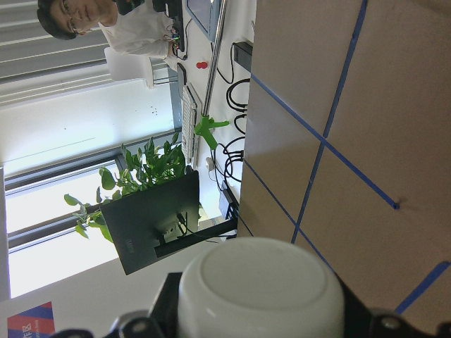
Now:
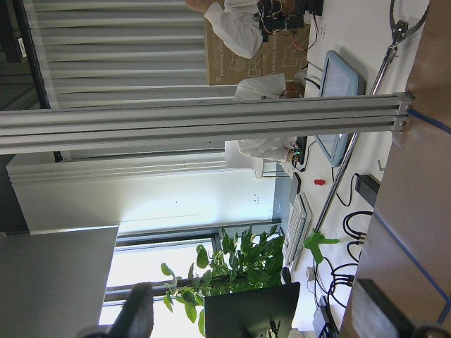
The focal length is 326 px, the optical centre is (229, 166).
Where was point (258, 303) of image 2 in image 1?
[160, 199]
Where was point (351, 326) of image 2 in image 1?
[246, 194]
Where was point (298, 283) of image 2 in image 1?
[196, 171]
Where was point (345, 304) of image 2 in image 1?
[240, 178]
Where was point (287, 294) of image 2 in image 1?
[187, 184]
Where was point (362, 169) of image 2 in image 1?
[238, 37]
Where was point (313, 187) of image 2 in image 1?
[198, 74]
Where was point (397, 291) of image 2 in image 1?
[280, 148]
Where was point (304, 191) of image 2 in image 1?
[190, 81]
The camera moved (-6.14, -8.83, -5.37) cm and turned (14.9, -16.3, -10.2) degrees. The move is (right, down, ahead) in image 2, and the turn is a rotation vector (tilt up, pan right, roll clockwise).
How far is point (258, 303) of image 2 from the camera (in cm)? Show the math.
Same point in image 1: (160, 199)
Lens distortion: small
With the camera's turn undone = (160, 199) rotated by (-14.9, 16.3, 10.2) degrees = (240, 282)
Parallax in y = 282 - 303 = -21 px
Pixels from centre = 282 - 166 = 116 px
Depth = (focal length · move down - pixels from centre · move ahead) / parallax = (326 · (-8.83) - 116 · (-5.37)) / (-21) = (-2878.58 - (-622.92)) / (-21) = -2255.66 / (-21) = 107.4 cm
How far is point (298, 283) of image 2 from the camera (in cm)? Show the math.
Same point in image 1: (196, 171)
Lens distortion: small
With the camera's turn undone = (196, 171) rotated by (-14.9, 16.3, 10.2) degrees = (282, 261)
Parallax in y = 261 - 283 = -22 px
Pixels from centre = 261 - 166 = 95 px
Depth = (focal length · move down - pixels from centre · move ahead) / parallax = (326 · (-8.83) - 95 · (-5.37)) / (-22) = (-2878.58 - (-510.15)) / (-22) = -2368.43 / (-22) = 107.7 cm
